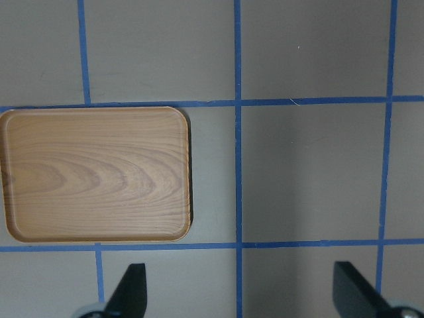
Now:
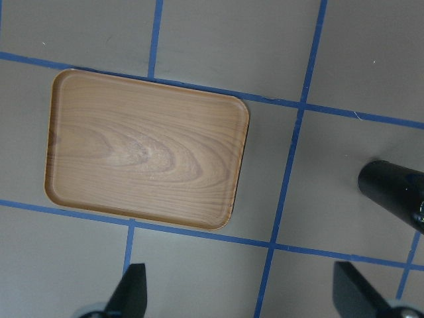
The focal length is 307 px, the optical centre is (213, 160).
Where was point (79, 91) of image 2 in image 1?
[23, 129]
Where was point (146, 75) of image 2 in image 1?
[83, 102]
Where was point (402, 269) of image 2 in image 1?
[376, 247]
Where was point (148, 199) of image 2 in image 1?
[108, 221]
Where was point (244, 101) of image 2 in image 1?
[181, 108]
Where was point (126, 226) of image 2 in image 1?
[93, 252]
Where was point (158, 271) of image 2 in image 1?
hidden
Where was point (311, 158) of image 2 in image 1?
[258, 151]
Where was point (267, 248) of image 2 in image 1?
[235, 249]
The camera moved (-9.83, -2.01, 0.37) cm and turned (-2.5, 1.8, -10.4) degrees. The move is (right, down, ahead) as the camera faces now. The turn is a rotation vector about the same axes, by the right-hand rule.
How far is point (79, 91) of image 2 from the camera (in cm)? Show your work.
Same point in image 1: (23, 129)
Lens distortion: small
Corrected for the turn = (23, 129) rotated by (2.5, -1.8, 10.4) degrees = (18, 79)
Disparity in x = 18 - 79 = -61 px
Pixels from centre = 18 - 213 = -195 px
Depth = (focal length * move right - pixels from centre * move ahead) / disparity = (307 * (-9.83) - (-195) * 0.37) / (-61) = (-3017.81 - (-72.15)) / (-61) = -2945.66 / (-61) = 48.3 cm
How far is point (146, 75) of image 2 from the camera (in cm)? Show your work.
Same point in image 1: (83, 102)
Lens distortion: small
Corrected for the turn = (83, 102) rotated by (2.5, -1.8, 10.4) degrees = (84, 63)
Disparity in x = 84 - 146 = -62 px
Pixels from centre = 84 - 213 = -129 px
Depth = (focal length * move right - pixels from centre * move ahead) / disparity = (307 * (-9.83) - (-129) * 0.37) / (-62) = (-3017.81 - (-47.73)) / (-62) = -2970.08 / (-62) = 47.9 cm
